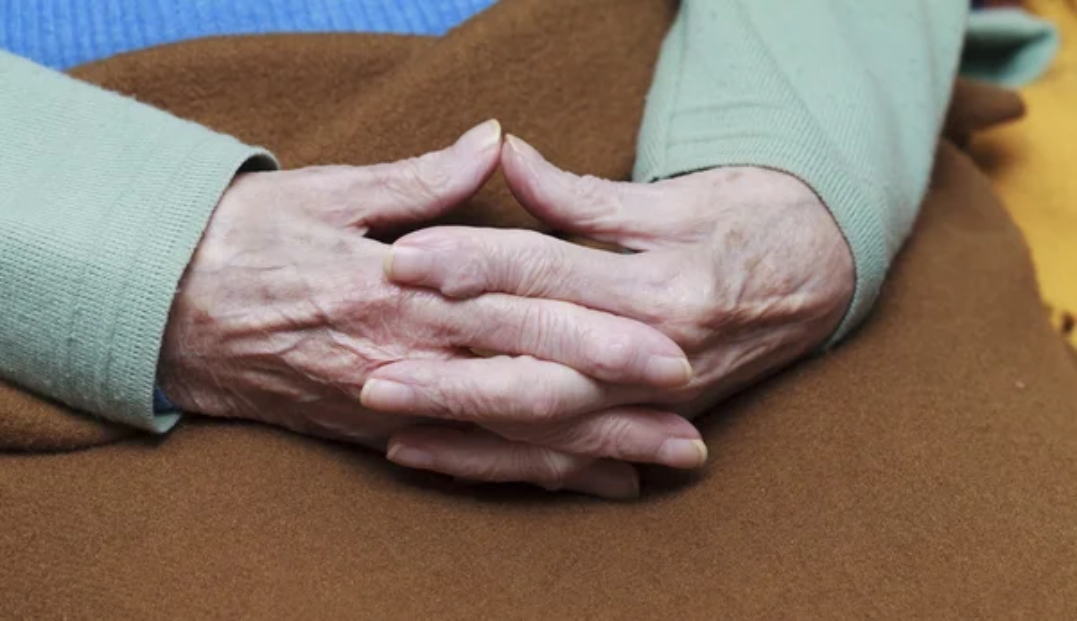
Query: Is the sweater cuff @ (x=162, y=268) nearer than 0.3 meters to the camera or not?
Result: no
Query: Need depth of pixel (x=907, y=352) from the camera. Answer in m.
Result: 0.672 meters
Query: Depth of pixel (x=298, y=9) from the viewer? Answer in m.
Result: 0.675 meters
